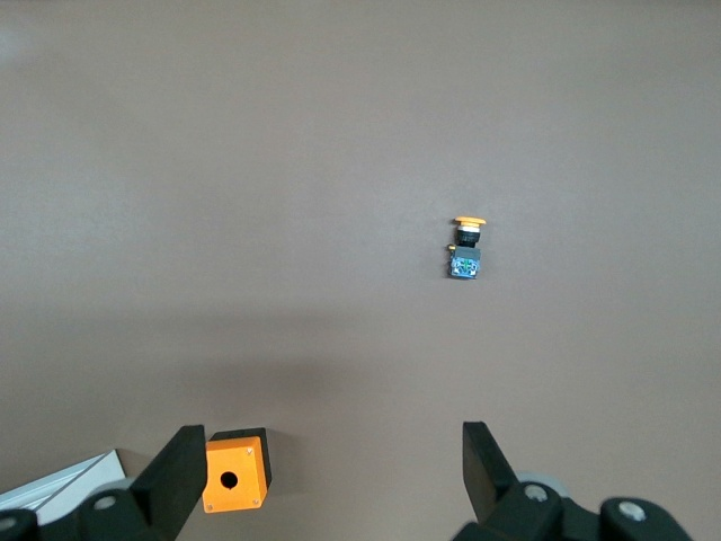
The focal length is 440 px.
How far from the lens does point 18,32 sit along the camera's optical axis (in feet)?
1.892

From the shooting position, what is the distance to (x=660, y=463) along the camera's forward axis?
22.86 inches

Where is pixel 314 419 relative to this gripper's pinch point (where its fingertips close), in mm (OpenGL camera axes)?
(-55, -140, -426)

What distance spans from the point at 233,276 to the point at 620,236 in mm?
515

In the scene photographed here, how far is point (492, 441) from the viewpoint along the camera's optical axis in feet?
0.431

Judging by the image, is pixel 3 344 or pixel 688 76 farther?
pixel 3 344

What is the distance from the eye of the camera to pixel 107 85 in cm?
57.7

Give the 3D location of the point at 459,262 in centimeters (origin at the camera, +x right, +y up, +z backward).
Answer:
(12.0, 1.3, -54.7)

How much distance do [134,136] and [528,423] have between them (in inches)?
25.73

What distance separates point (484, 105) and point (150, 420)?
618 millimetres

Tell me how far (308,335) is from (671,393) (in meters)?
0.493

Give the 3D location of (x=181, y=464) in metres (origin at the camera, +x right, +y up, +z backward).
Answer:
(-0.054, -0.058, -0.129)

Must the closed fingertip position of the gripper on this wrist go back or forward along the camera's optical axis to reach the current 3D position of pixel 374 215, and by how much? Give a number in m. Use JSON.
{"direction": "forward", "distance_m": 0.413}

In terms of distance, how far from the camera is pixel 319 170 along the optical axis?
575 mm

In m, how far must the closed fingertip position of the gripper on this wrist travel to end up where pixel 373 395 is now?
0.436

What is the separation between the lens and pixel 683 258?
0.569 meters

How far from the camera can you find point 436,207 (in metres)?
0.574

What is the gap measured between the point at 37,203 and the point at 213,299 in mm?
273

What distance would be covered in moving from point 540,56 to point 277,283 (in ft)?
1.488

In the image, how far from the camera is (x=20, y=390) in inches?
23.48

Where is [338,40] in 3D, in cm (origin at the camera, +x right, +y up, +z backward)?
(-3.2, 30.4, -56.7)

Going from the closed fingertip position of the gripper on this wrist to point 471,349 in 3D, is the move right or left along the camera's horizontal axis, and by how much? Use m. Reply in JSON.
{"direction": "right", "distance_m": 0.155}

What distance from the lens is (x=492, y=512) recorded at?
10.4 cm
